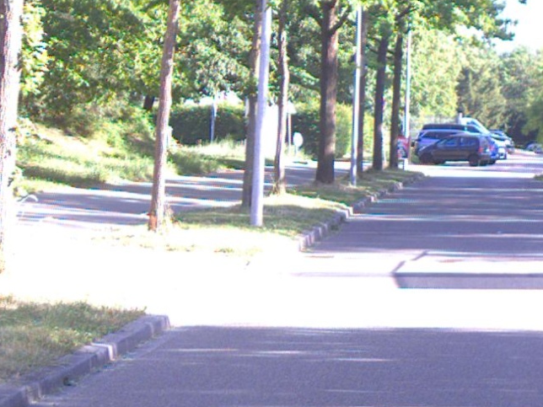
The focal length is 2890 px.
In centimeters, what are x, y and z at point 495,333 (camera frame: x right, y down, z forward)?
(173, 100, 2249)

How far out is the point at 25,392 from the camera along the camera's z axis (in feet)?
52.7

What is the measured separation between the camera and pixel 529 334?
22.6m

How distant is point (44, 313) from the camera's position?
843 inches

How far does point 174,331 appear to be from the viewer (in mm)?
22102

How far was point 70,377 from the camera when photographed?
17186 millimetres

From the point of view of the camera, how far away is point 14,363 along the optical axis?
17.4 m

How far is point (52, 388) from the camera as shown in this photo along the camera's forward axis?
16.5 metres

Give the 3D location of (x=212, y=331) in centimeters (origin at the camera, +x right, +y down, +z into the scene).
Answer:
(-46, 99, 2241)

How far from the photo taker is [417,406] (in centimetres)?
1639

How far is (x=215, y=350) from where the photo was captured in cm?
2057
